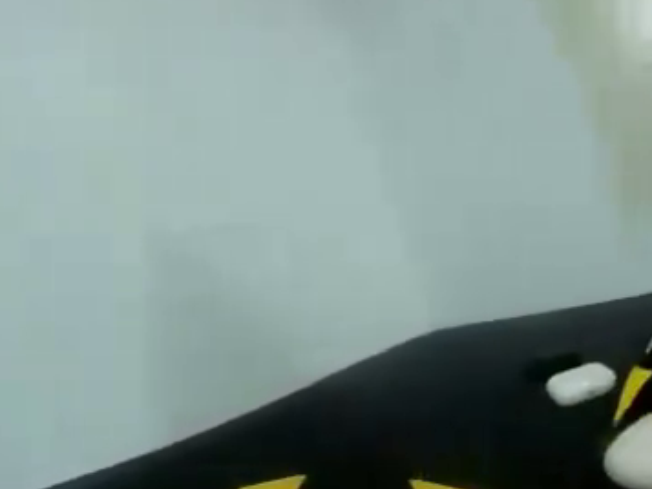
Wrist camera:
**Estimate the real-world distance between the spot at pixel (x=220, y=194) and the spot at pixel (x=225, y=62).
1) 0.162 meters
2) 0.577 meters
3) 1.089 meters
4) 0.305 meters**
4

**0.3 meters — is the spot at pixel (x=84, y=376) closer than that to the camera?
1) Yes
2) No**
2

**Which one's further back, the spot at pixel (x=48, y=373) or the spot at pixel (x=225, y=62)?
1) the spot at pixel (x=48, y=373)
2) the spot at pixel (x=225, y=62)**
2

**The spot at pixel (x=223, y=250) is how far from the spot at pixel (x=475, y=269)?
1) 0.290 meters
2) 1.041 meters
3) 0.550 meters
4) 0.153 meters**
3

